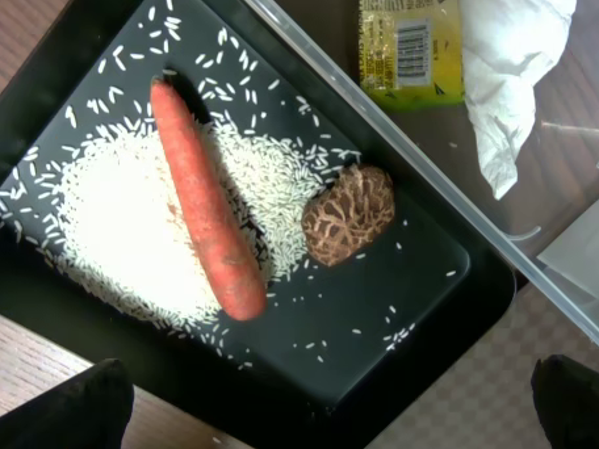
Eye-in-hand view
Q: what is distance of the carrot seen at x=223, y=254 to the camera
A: 22.7 cm
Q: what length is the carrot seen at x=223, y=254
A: 13.2 cm
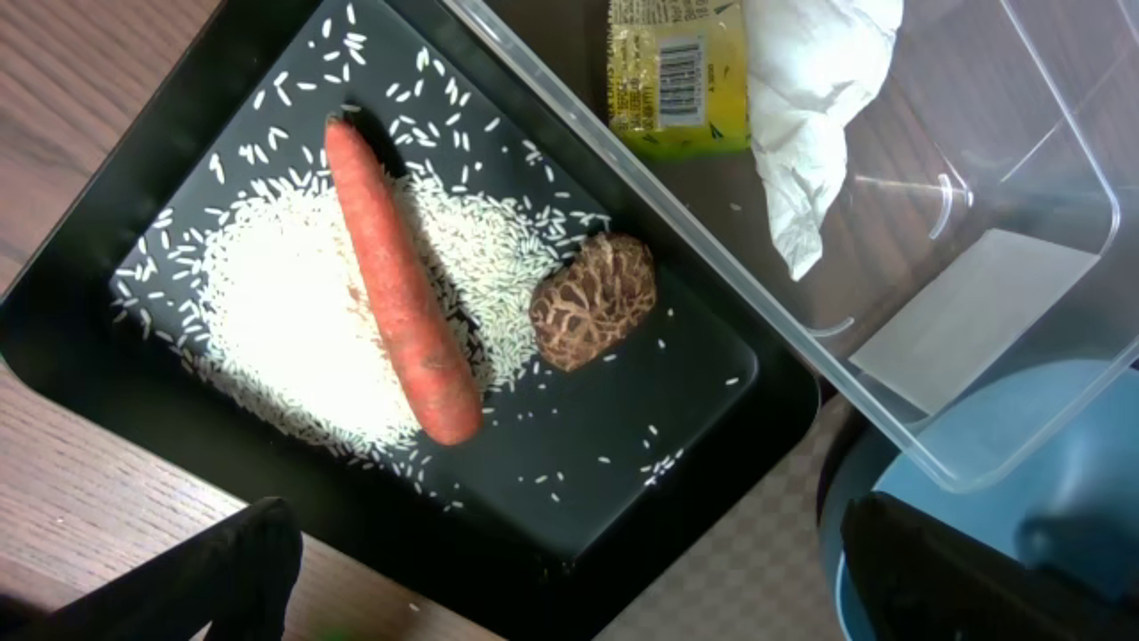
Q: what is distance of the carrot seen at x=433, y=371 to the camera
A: 23.0 cm
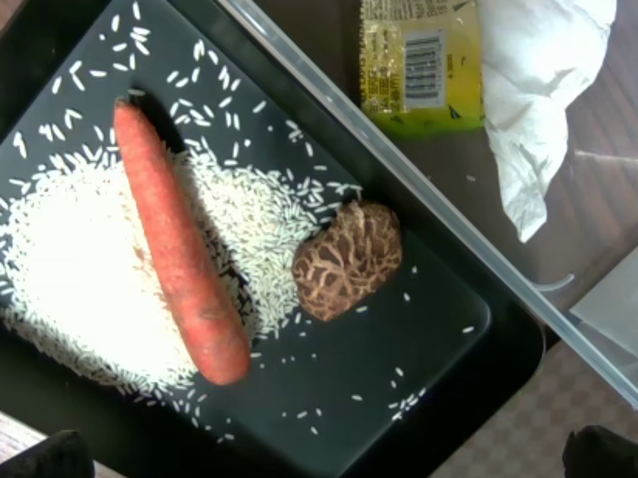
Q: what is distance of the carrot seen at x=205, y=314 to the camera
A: 22.9 cm
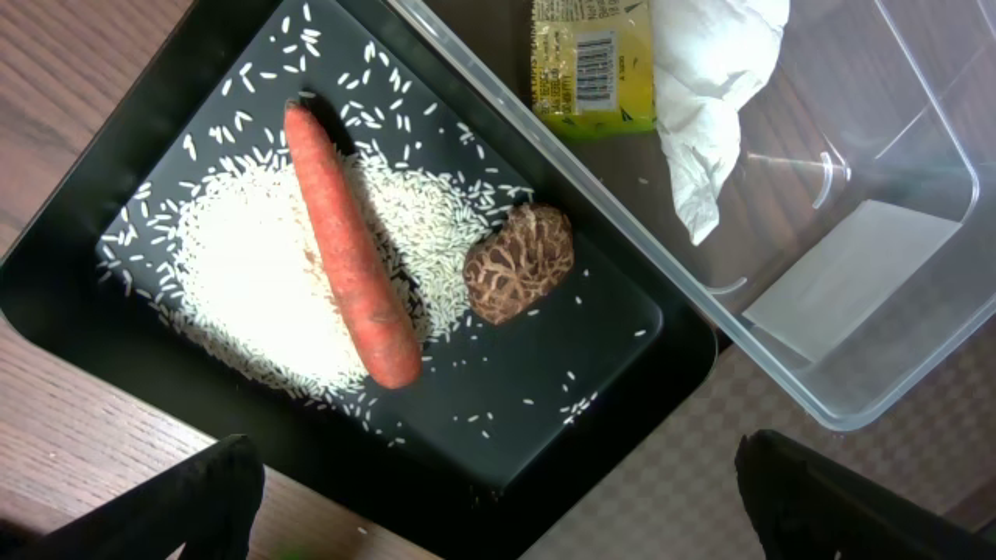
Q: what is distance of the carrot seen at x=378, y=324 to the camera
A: 23.0 cm
